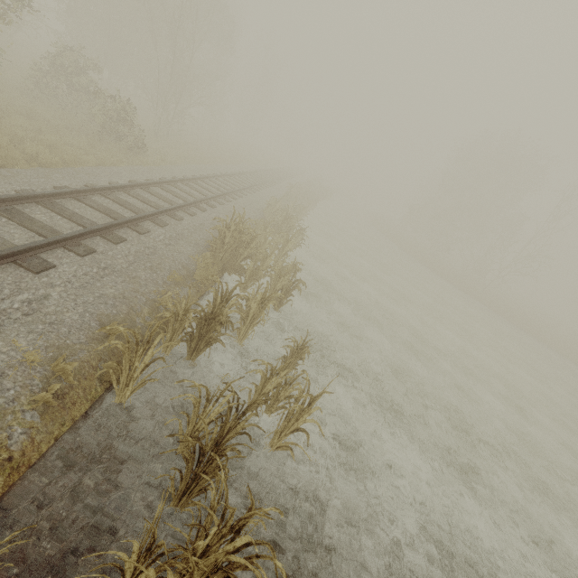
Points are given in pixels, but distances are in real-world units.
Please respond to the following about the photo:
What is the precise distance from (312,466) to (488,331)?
72.7 ft

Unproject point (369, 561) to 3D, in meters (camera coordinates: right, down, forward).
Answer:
(1.27, 4.28, 4.55)

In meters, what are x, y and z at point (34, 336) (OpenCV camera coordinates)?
(-3.70, 0.69, 4.21)

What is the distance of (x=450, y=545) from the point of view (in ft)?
18.0

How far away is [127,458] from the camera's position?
13.4 ft

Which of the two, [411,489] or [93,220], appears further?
[93,220]

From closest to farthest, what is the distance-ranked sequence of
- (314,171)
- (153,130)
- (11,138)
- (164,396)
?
(164,396) → (11,138) → (153,130) → (314,171)

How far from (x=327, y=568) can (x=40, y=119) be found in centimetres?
1753

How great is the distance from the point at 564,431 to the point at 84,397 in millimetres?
18367

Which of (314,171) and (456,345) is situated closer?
(456,345)

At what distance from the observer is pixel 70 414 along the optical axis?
4059 mm

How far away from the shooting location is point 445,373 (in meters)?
12.0

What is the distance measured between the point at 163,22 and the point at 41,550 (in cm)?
2399

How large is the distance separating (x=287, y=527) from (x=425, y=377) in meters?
8.30

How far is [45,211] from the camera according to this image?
6520 millimetres

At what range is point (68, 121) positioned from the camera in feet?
42.2

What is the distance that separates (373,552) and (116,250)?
763cm

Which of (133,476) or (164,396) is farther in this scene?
(164,396)

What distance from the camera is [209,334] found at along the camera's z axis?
18.3 ft

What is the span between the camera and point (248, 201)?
53.1 ft

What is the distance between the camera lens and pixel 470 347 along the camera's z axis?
16750mm

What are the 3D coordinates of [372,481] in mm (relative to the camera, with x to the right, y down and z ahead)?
(1679, 3875, 5809)

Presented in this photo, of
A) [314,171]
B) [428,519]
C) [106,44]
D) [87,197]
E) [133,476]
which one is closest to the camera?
[133,476]
